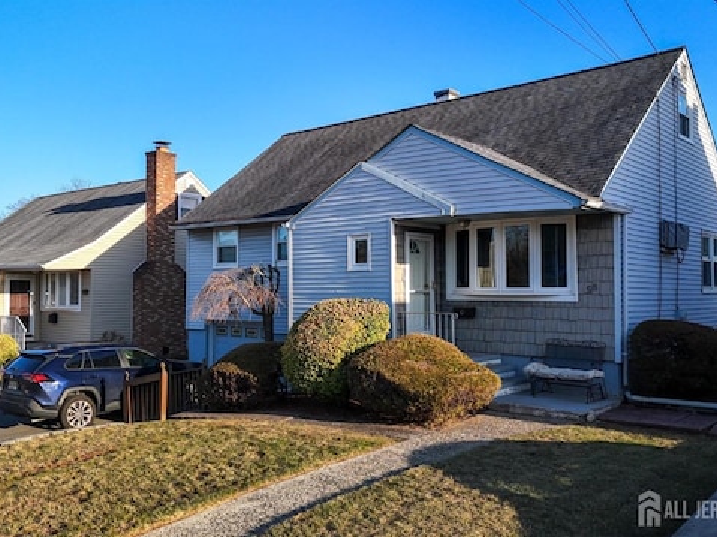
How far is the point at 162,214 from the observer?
74.2 ft

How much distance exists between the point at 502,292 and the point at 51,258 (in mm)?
16695

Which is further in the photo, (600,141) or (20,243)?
(20,243)

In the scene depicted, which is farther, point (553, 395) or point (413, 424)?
point (553, 395)

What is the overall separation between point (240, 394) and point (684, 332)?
308 inches

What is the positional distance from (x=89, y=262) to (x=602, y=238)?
57.7 feet

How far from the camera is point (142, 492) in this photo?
647 cm

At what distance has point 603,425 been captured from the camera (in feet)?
32.1

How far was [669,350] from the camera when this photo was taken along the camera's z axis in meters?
11.2

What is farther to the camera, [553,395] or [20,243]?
[20,243]

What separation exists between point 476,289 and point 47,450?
842 cm

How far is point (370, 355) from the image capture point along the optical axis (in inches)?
398

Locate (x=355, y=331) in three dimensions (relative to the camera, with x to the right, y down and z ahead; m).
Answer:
(-0.06, 1.10, 11.25)

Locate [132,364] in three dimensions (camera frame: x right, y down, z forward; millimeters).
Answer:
(-4559, 1933, 12637)

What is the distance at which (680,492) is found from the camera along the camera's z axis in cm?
639

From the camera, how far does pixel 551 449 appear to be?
26.5 ft

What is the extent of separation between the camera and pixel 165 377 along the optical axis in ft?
38.1

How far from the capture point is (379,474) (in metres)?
7.01

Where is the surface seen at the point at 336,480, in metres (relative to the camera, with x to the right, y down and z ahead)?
(-0.24, 2.27, 6.81)

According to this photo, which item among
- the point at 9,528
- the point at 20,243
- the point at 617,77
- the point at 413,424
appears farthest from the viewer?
the point at 20,243

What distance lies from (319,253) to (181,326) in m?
10.9

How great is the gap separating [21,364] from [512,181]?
9524 millimetres

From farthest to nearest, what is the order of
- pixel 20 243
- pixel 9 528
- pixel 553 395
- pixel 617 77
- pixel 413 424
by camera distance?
1. pixel 20 243
2. pixel 617 77
3. pixel 553 395
4. pixel 413 424
5. pixel 9 528
